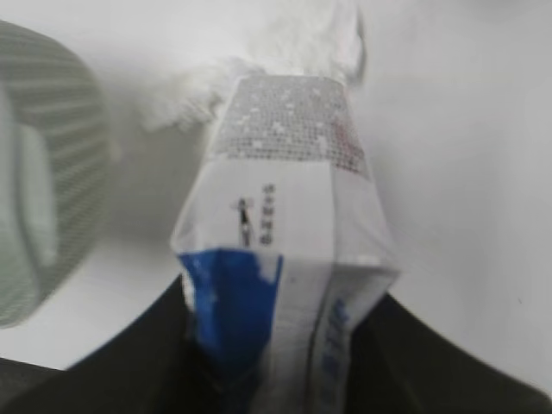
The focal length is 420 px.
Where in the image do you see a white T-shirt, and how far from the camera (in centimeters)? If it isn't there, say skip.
skip
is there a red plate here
no
